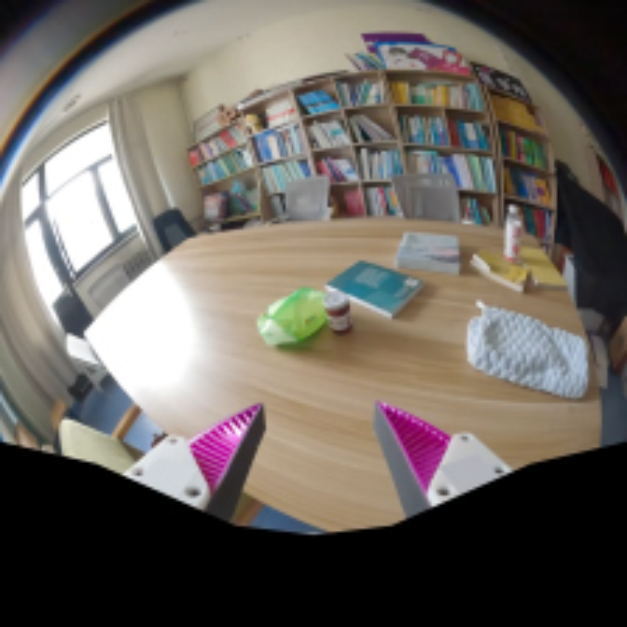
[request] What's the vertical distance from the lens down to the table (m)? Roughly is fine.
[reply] 0.41 m
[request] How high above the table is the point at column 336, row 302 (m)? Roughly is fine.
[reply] 0.09 m
